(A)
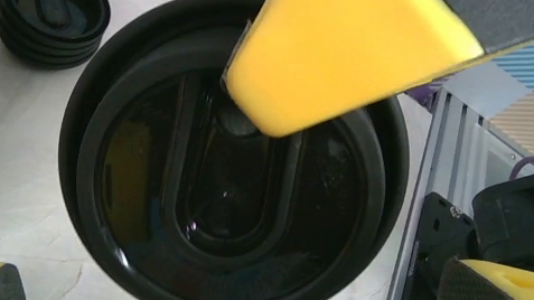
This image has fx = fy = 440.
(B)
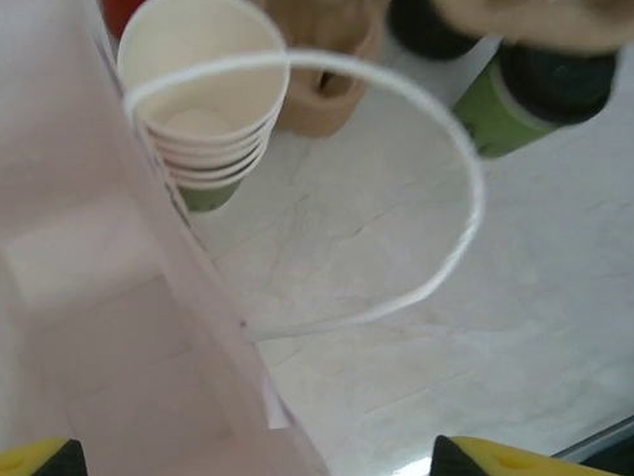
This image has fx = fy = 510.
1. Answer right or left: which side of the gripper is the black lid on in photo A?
Left
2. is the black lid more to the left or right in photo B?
Right
